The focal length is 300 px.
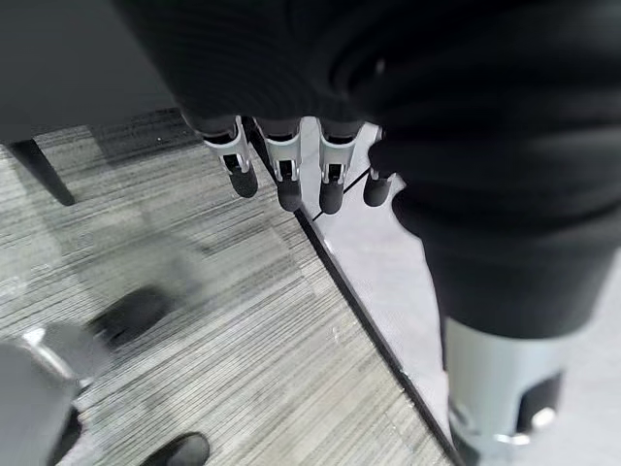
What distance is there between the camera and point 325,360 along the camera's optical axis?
68.0cm

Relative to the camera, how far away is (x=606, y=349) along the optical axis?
354mm

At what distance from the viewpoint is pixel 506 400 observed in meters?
0.068

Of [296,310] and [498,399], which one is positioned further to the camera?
[296,310]

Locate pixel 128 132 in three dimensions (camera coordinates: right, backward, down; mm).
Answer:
(-375, -607, -238)

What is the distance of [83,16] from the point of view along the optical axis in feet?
0.767

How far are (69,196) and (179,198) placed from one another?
17.3 cm

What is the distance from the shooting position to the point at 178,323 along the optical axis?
1.861 ft

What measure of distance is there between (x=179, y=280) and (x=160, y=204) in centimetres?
15.6

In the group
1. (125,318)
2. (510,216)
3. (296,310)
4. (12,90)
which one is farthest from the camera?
(296,310)

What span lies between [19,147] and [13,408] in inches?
11.92

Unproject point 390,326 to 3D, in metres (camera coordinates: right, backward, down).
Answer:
(0.159, -0.659, 0.163)

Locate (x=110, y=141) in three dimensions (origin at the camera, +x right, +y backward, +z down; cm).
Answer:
(-39.9, -58.8, -21.3)

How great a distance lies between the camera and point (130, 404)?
1.669 feet

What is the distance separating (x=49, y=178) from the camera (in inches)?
17.67

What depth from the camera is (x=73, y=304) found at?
1.660ft

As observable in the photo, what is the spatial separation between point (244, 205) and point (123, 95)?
358mm

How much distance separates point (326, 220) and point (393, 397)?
455mm

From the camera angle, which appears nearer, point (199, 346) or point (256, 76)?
point (256, 76)

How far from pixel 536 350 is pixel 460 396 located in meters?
0.024

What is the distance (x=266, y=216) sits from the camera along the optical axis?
2.288 ft

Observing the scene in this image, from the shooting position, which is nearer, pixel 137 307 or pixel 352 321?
pixel 137 307

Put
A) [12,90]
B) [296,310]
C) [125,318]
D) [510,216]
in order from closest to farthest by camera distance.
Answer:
[510,216] → [12,90] → [125,318] → [296,310]
